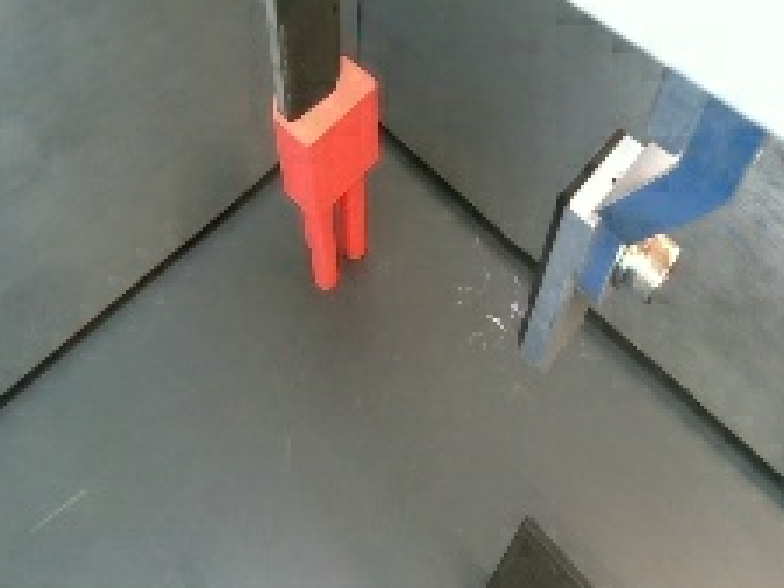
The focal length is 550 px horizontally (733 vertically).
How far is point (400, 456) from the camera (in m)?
0.305
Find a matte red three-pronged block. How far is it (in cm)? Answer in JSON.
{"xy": [327, 152], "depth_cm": 28.4}
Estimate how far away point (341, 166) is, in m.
0.298
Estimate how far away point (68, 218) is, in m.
0.329
